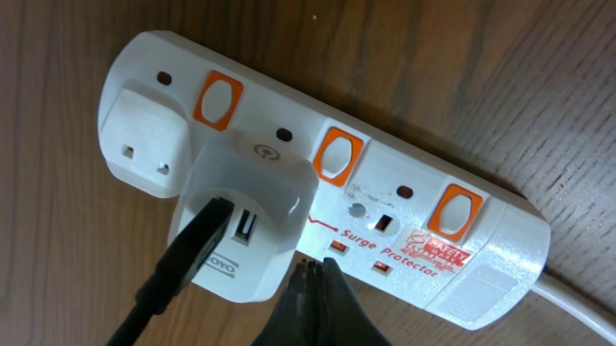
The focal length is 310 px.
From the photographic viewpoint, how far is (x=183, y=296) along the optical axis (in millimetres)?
226

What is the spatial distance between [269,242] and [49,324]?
30.7 centimetres

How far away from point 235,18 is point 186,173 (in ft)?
0.23

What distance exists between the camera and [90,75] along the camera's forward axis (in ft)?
0.53

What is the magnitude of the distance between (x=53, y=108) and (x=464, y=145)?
0.717ft

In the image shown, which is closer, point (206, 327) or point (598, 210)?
point (598, 210)

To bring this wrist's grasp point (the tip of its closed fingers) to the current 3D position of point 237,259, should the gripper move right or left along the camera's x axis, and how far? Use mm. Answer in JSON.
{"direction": "left", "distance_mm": 25}

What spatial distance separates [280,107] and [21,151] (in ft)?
0.60

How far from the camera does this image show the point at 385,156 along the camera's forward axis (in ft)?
0.41

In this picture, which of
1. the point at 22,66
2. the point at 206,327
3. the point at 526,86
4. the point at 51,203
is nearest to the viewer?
the point at 526,86

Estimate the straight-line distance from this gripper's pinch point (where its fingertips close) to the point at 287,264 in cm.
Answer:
2.7

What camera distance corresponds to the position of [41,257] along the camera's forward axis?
24.1 cm

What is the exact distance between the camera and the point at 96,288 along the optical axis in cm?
24.5

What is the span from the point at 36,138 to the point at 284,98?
168 mm

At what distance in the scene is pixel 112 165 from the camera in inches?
5.73

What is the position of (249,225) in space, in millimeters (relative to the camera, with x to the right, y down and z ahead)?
(-19, 19, 108)

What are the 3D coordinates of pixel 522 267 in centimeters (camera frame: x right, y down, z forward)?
(9.1, 4.0, 12.9)

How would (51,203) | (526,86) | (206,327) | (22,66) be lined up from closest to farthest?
(526,86) < (22,66) < (51,203) < (206,327)

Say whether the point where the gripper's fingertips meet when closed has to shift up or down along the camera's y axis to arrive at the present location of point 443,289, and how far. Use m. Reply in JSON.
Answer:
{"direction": "down", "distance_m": 0.019}

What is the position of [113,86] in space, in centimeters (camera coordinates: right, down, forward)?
(-8.1, -3.6, 13.0)

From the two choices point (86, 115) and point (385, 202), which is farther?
point (86, 115)

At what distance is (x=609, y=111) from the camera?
12.1 centimetres

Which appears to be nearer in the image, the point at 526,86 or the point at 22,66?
the point at 526,86

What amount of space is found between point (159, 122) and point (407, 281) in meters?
0.13

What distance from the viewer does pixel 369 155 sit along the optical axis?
0.13 metres

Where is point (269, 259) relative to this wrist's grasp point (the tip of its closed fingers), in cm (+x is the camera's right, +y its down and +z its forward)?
(-1.2, -0.3, 1.7)

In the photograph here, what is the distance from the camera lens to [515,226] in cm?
12.6
